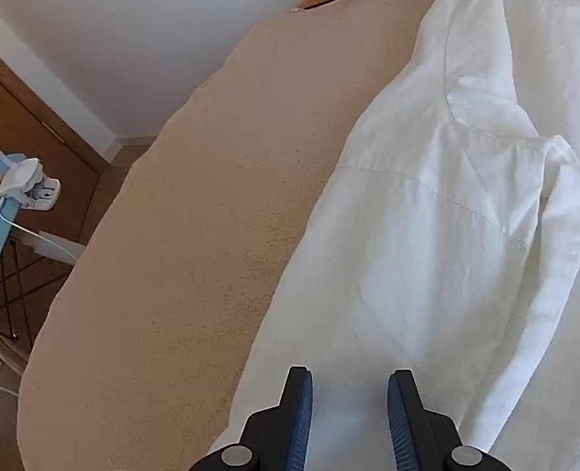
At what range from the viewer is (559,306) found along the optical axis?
0.353 ft

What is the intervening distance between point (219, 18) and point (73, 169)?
99.2 centimetres

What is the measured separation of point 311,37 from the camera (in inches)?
13.58

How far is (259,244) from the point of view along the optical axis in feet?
0.712

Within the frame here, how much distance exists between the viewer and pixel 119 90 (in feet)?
3.629

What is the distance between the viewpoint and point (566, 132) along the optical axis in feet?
0.471

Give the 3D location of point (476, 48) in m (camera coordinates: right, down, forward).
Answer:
(0.099, -0.107, 0.185)

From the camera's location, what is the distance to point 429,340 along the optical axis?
12.6 centimetres

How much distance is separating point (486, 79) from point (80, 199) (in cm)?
146.1

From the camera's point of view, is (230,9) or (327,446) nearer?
(327,446)

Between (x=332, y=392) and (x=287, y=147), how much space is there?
16.8 cm

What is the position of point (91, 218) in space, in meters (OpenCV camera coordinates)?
(-0.708, -0.077, 1.284)

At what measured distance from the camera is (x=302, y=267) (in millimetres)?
168

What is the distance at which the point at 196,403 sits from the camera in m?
0.182

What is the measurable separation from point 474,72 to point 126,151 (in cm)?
147.1

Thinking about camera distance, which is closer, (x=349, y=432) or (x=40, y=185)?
(x=349, y=432)

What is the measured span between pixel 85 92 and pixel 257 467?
59.40 inches

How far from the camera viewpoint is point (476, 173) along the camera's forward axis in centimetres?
14.3

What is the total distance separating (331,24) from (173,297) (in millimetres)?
286

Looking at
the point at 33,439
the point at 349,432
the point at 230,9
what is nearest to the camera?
the point at 349,432

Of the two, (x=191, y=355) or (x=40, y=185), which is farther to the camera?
(x=40, y=185)

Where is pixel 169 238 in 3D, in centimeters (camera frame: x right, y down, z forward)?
(-8.6, 0.1, 27.2)

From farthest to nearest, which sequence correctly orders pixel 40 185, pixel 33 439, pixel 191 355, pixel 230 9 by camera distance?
pixel 230 9 → pixel 40 185 → pixel 33 439 → pixel 191 355
